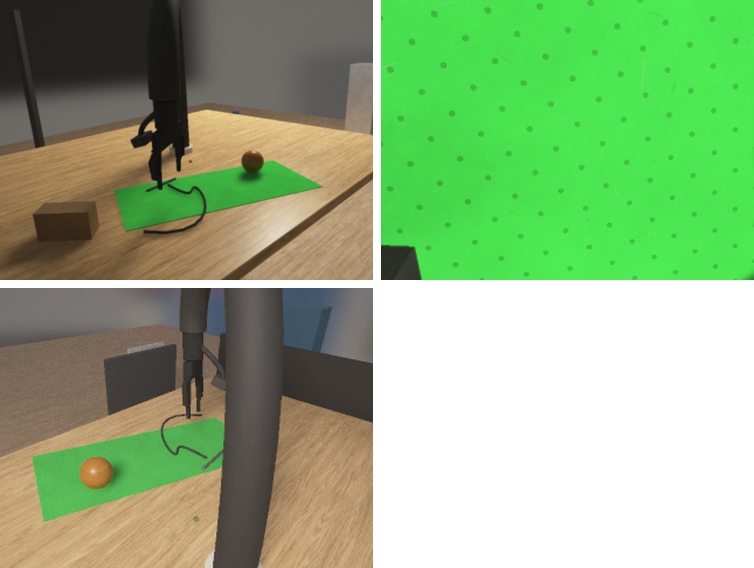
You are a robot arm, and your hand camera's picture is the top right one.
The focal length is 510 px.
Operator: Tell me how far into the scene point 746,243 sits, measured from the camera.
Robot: 6.9 inches
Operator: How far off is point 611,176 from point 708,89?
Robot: 1.7 inches
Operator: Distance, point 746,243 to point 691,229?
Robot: 0.9 inches
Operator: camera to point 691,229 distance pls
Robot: 6.8 inches
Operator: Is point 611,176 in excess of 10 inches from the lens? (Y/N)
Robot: N
